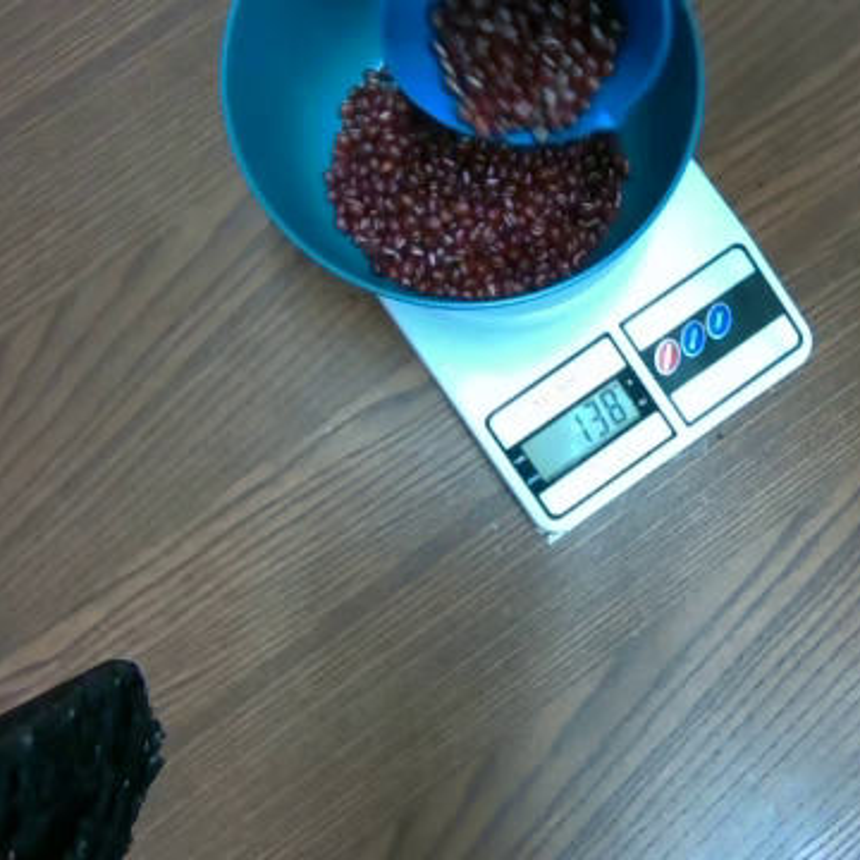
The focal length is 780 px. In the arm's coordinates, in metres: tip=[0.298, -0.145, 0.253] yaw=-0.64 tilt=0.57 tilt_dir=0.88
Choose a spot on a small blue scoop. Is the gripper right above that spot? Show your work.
Small blue scoop: at (631, 75)
Where the gripper would land: (513, 570)
Gap right in the image ≈ 0.035 m
Gap up in the image ≈ 0.169 m
Image right, in the arm's axes = (cos(yaw), sin(yaw)) = (cos(-0.64), sin(-0.64)) = (0.802, -0.597)
Image up, in the arm's axes = (-sin(yaw), cos(yaw)) = (0.597, 0.802)
Move = gap right * image right + gap up * image up = 0.035 * (0.802, -0.597) + 0.169 * (0.597, 0.802) = (0.129, 0.115) m
New position = tip + move = (0.298, -0.145) + (0.129, 0.115) = (0.427, -0.030) m
Distance to move = sqrt(0.129^2 + 0.115^2) = 0.173 m
Lined up (within 0.02 m)? 0.173 >= 0.02, so no
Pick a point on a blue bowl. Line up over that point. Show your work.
Blue bowl: at (302, 44)
Where the gripper would land: (513, 570)
Gap right in the image ≈ -0.087 m
Gap up in the image ≈ 0.207 m
Image right, in the arm's axes = (cos(yaw), sin(yaw)) = (cos(-0.64), sin(-0.64)) = (0.802, -0.597)
Image up, in the arm's axes = (-sin(yaw), cos(yaw)) = (0.597, 0.802)
Move = gap right * image right + gap up * image up = -0.087 * (0.802, -0.597) + 0.207 * (0.597, 0.802) = (0.054, 0.218) m
New position = tip + move = (0.298, -0.145) + (0.054, 0.218) = (0.352, 0.073) m
Distance to move = sqrt(0.054^2 + 0.218^2) = 0.225 m
Lined up already (within 0.02 m)? 0.225 >= 0.02, so no
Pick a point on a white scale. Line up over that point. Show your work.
White scale: at (593, 378)
Where the gripper would land: (513, 570)
Gap right in the image ≈ 0.034 m
Gap up in the image ≈ 0.085 m
Image right, in the arm's axes = (cos(yaw), sin(yaw)) = (cos(-0.64), sin(-0.64)) = (0.802, -0.597)
Image up, in the arm's axes = (-sin(yaw), cos(yaw)) = (0.597, 0.802)
Move = gap right * image right + gap up * image up = 0.034 * (0.802, -0.597) + 0.085 * (0.597, 0.802) = (0.078, 0.048) m
New position = tip + move = (0.298, -0.145) + (0.078, 0.048) = (0.376, -0.097) m
Distance to move = sqrt(0.078^2 + 0.048^2) = 0.092 m
Lined up already (within 0.02 m)? 0.092 >= 0.02, so no
